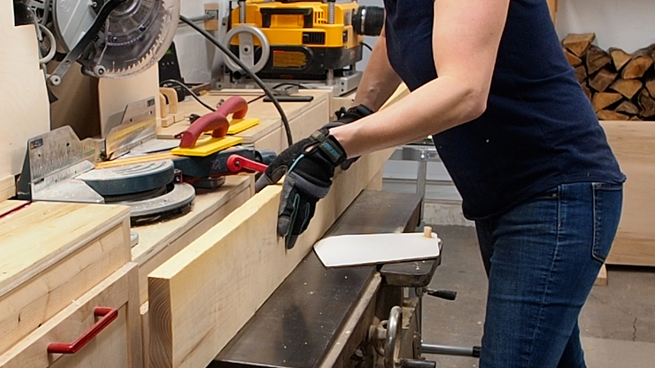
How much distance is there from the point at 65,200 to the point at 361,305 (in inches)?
21.5

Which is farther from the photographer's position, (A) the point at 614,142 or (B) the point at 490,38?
(A) the point at 614,142

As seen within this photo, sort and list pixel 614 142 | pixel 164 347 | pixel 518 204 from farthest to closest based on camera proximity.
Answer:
pixel 614 142 > pixel 518 204 > pixel 164 347

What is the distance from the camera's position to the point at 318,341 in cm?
139

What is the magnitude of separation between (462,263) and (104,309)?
125 inches

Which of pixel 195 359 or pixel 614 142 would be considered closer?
pixel 195 359

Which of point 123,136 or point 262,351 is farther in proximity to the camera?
point 123,136

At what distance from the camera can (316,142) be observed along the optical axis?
161 centimetres

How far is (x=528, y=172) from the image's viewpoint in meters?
1.76

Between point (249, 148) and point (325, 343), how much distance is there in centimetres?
65

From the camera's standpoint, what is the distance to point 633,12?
4.69m

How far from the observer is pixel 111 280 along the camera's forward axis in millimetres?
1368

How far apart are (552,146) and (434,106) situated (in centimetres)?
37

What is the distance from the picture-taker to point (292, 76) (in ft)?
11.2

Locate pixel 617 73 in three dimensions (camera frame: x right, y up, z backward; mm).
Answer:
(1328, 505, -4421)

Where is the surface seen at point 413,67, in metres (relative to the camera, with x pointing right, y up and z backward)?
(0.16, 0.22, -1.75)

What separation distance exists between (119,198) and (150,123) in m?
0.53

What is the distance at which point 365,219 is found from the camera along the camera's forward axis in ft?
6.78

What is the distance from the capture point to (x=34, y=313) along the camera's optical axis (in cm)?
117

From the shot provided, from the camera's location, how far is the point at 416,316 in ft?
6.90

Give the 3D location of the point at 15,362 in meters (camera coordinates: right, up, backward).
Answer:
(-0.39, -0.22, -1.09)

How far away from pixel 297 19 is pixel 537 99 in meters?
1.78

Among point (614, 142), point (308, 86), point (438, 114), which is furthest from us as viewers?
point (614, 142)
